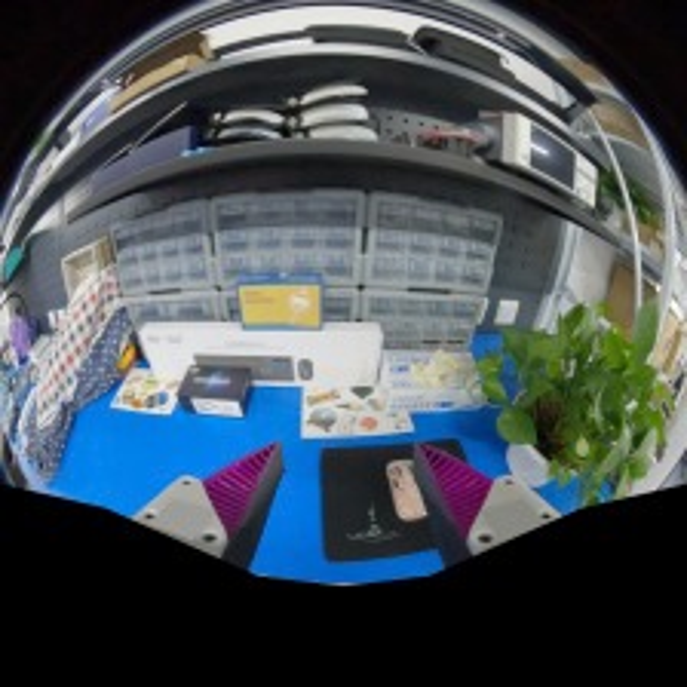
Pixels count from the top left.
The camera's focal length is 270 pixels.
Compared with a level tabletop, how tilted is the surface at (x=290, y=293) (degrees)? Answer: 88
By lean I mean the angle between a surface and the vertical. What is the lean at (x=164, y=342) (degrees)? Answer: 3
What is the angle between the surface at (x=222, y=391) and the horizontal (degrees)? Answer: 6
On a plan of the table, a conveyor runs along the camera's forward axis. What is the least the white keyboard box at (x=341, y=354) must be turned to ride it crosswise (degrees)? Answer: 2
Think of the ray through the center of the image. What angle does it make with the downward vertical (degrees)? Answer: 56
